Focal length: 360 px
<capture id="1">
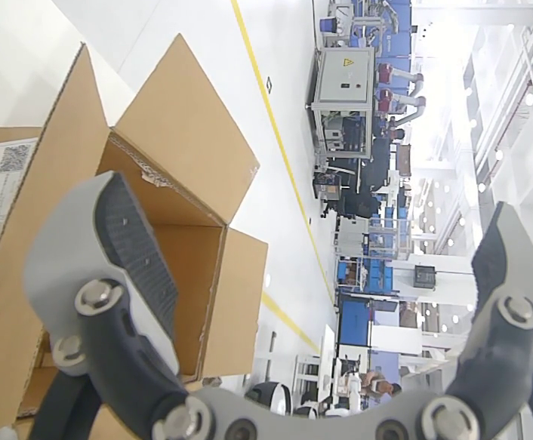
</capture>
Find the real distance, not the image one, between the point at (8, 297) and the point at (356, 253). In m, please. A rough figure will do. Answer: 6.8
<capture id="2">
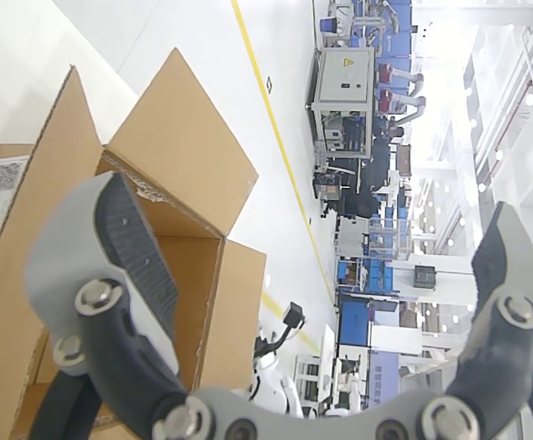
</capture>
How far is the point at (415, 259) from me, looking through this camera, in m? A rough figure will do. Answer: 7.3
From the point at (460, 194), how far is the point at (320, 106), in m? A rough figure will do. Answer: 4.0
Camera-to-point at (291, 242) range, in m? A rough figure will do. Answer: 4.4
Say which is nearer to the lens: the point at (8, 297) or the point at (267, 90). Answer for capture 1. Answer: point at (8, 297)
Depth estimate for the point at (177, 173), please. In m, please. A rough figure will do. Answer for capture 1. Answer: 0.4
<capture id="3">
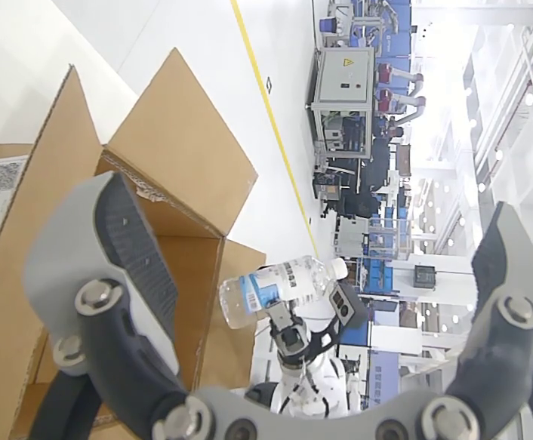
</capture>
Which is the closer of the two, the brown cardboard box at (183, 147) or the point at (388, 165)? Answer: brown cardboard box at (183, 147)
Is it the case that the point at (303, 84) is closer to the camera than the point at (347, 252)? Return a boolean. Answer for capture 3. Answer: true
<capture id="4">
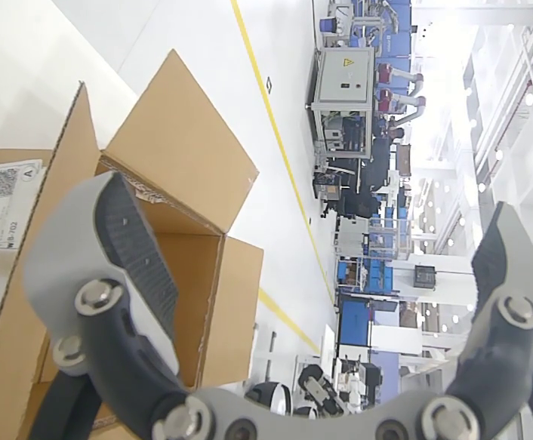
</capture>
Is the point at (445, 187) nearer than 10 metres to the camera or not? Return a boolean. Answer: true
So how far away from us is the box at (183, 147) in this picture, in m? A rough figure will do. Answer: 0.4
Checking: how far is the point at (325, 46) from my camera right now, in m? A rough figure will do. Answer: 5.3
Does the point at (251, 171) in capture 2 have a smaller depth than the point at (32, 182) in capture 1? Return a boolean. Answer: false
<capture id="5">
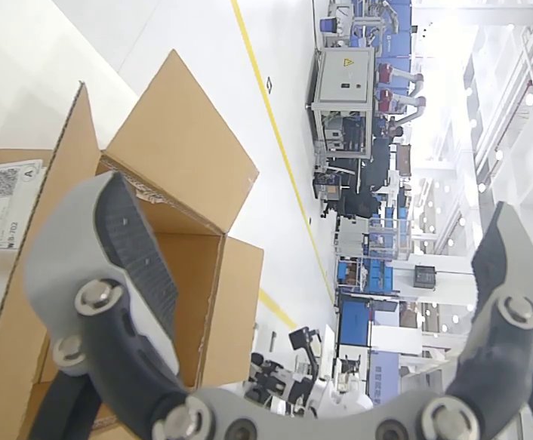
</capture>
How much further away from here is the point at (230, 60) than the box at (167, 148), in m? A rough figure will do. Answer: 2.1
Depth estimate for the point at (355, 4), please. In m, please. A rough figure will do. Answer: 5.7
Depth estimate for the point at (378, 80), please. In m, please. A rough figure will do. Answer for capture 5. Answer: 5.0
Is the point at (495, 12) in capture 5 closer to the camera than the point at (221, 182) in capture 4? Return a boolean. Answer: false
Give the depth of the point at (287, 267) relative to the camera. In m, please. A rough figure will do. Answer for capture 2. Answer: 4.2
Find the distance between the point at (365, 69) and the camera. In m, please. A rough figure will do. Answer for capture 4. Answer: 4.8
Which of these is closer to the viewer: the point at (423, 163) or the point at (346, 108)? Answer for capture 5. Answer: point at (346, 108)
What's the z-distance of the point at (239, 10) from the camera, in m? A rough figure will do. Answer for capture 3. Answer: 2.5
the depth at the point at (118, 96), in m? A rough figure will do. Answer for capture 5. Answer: 0.6
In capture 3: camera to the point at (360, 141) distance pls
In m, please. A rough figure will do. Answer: 5.3
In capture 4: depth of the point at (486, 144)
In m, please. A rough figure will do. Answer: 6.7
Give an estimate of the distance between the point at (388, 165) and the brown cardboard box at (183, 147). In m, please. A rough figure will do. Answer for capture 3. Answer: 5.7
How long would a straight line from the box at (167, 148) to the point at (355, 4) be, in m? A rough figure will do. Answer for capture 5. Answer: 6.6
